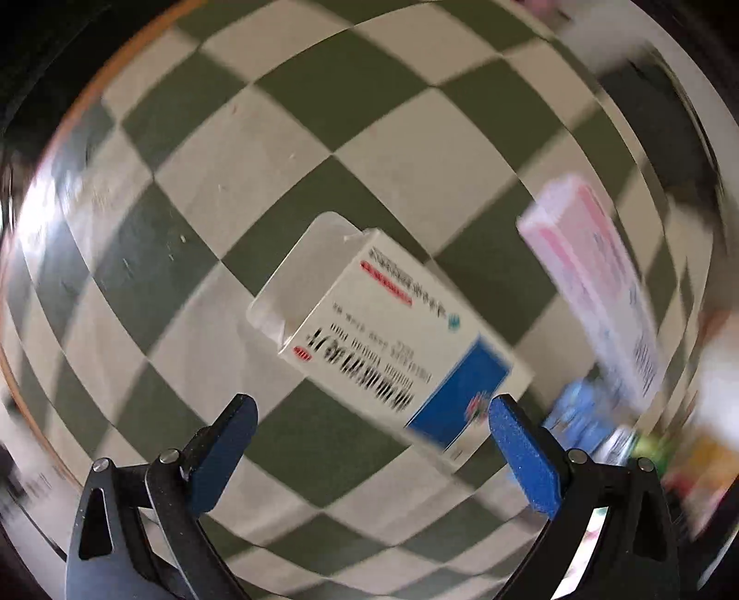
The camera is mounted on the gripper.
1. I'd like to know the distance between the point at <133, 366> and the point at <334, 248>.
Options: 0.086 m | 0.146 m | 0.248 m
0.146 m
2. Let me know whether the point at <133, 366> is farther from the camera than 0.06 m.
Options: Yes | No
Yes
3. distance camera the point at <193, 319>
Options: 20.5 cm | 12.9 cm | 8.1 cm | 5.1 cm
12.9 cm
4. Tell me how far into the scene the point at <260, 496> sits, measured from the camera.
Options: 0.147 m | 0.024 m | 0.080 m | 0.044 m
0.147 m
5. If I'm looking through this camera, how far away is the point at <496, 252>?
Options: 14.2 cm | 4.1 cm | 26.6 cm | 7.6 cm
14.2 cm
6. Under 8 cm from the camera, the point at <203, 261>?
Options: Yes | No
No
